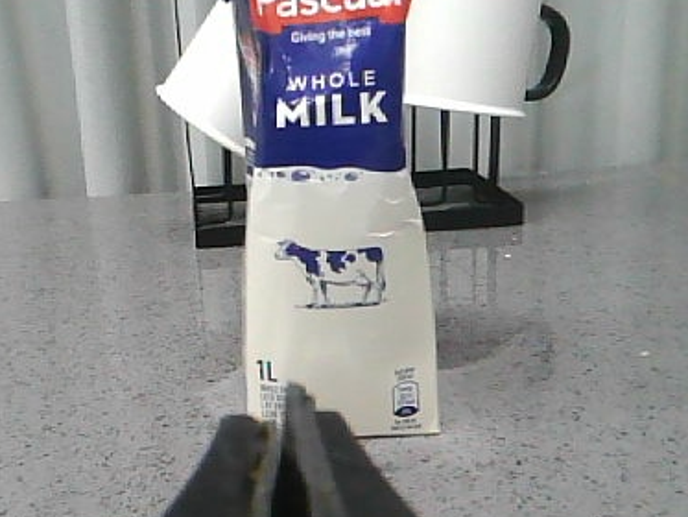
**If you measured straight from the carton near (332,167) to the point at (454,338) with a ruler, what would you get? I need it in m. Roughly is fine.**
It's about 0.17 m.

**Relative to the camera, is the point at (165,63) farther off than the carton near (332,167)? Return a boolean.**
True

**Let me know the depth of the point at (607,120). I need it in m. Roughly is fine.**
It's 0.81 m away.

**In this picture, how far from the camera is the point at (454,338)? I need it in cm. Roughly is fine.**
It's about 44 cm away.

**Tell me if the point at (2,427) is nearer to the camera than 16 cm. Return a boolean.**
False

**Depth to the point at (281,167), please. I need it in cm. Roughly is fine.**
About 30 cm from the camera.

